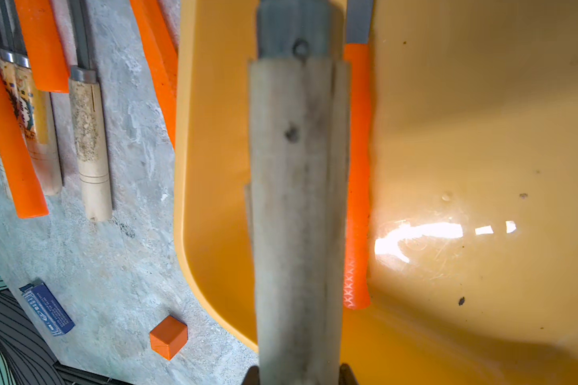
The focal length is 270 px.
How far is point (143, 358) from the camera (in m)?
0.42
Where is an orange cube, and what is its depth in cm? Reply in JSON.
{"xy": [170, 332], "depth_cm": 31.4}
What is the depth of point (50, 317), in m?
0.46
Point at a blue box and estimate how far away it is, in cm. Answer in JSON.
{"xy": [37, 294], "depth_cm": 45.2}
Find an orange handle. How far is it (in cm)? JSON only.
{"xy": [29, 201], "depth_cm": 25.7}
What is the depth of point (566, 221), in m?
0.13
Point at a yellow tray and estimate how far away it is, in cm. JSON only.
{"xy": [521, 143], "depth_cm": 12.5}
